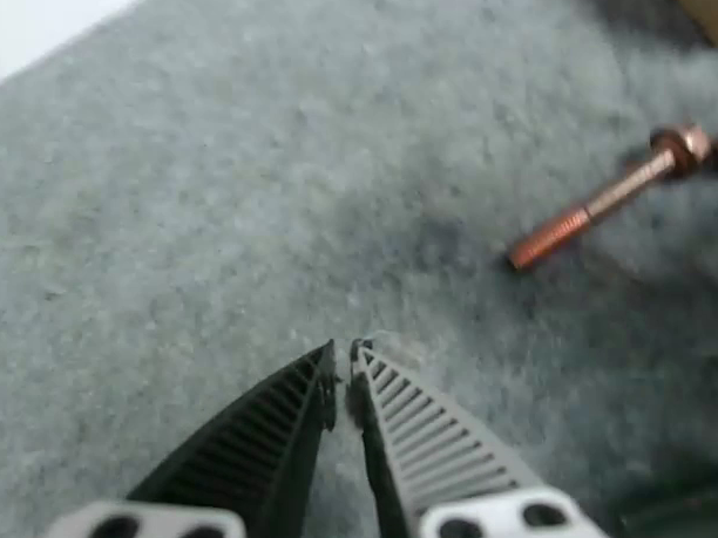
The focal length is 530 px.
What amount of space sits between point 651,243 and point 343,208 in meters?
0.113

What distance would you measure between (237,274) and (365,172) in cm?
6.8

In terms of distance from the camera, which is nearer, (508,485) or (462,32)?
(508,485)

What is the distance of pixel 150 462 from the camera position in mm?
188

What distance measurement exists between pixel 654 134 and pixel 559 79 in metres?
0.051

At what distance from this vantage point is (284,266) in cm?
21.3

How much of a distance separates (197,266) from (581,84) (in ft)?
0.574

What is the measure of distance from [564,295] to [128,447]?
16.2cm

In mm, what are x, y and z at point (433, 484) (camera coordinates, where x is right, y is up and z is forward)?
(12, -34, 84)

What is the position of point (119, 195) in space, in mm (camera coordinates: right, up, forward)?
(-121, 37, 270)

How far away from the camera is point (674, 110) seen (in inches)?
7.64

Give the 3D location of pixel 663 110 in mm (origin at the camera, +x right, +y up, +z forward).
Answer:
(112, 58, 196)

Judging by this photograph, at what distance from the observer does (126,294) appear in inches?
9.17

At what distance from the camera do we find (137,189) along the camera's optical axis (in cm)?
26.8

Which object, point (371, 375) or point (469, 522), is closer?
point (469, 522)

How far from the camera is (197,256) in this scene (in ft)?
0.758

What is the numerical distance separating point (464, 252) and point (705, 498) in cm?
10.0

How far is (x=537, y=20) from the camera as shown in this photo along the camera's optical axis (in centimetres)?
24.0

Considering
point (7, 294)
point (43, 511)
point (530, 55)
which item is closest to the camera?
point (43, 511)

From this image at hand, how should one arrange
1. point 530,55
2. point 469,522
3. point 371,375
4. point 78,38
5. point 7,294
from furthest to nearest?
point 78,38 → point 7,294 → point 530,55 → point 371,375 → point 469,522

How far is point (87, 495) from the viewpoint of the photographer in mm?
189

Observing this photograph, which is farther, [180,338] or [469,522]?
[180,338]

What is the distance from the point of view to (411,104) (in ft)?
0.776
